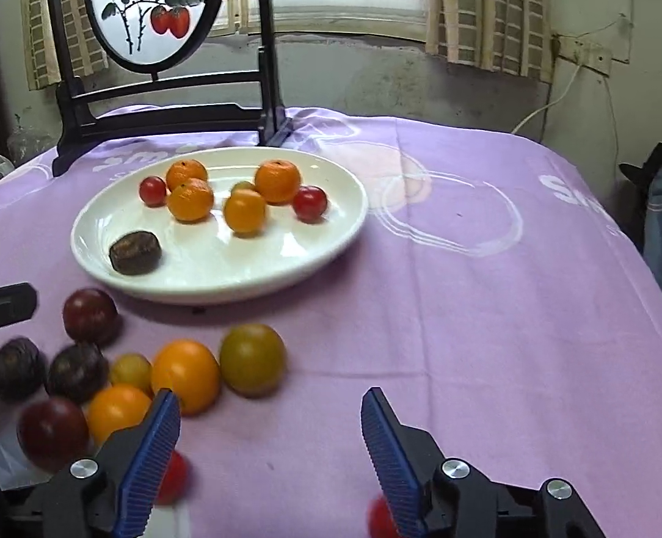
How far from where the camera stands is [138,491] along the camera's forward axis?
65 mm

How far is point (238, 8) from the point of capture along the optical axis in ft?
2.907

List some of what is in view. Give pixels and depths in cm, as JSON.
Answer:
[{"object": "yellow-orange fruit", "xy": [246, 211], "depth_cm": 29.2}]

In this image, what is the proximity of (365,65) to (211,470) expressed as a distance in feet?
3.504

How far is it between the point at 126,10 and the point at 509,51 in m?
0.814

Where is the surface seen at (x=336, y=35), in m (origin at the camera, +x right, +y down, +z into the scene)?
(0.041, -0.658, 0.919)

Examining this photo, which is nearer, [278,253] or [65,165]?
[278,253]

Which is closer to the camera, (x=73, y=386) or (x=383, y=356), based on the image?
(x=73, y=386)

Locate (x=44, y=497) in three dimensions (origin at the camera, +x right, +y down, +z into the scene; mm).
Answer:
(-57, 47, 50)

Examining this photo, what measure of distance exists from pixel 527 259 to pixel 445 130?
31.0 cm

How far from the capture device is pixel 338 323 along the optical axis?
0.793ft

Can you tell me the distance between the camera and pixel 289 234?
31.1cm

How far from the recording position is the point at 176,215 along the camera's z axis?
1.039ft

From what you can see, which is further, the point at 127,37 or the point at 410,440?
the point at 127,37

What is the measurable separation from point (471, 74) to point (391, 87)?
0.241m

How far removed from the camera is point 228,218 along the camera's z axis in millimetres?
297

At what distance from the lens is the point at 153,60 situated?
42.4cm

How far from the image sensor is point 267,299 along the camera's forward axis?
0.256m
